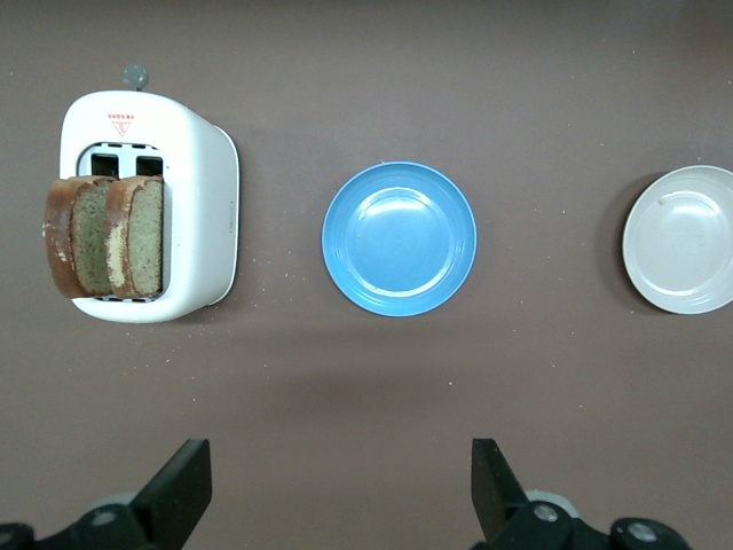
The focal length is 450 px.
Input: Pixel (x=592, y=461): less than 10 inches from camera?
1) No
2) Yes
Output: 1)
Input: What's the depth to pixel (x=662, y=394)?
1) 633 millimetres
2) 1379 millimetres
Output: 1)
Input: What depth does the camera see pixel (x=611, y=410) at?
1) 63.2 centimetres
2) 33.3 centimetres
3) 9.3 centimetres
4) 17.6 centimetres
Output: 1)
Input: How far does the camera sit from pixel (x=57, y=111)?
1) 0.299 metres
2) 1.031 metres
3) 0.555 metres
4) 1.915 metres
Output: 3)
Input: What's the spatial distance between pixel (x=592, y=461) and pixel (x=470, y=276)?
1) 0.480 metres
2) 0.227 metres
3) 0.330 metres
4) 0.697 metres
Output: 3)
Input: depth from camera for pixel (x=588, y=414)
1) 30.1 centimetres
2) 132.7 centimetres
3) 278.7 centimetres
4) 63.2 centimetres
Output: 4)
